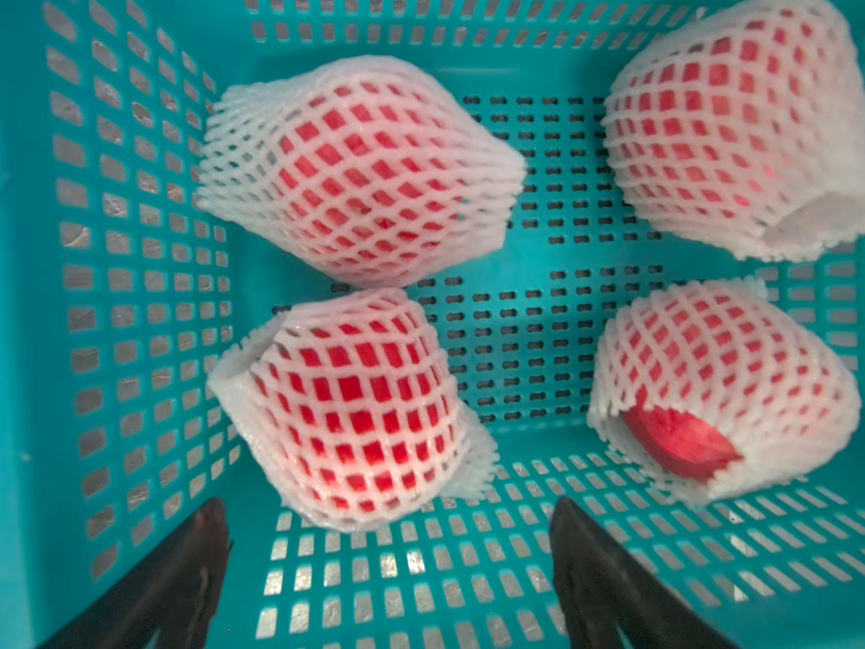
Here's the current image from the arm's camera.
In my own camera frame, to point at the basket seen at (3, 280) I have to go up.
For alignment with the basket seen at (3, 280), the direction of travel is left.
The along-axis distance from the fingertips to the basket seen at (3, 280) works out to twelve millimetres.
